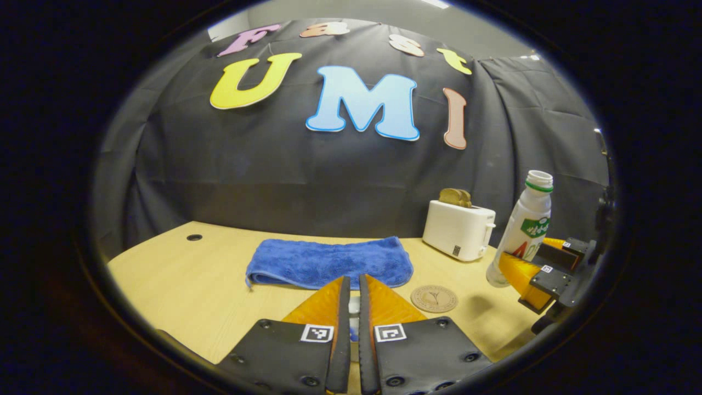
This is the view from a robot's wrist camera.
1. When you look at this picture and think about how far things are from the camera, which would you say is nearer, the white toaster at pixel <460, 231> or the round cork coaster at pixel <434, 298>?
the round cork coaster
2. Does the camera see the surface at <287, 288> from a shorter distance than the surface at <261, 317>? Reply YES or NO.
NO
3. Of the two, the surface at <448, 272> and the surface at <264, 282>, which one is farther back?
the surface at <448, 272>
4. Is the surface at <482, 249> more in the foreground than the surface at <420, 138>? Reply YES or NO.
YES
5. For this image, determine the depth of the surface at <371, 254>.
42.2 cm
6. If you measured straight from the round cork coaster at pixel <434, 298> to the white toaster at pixel <460, 231> with a ruler, what would you get?
26.8 cm
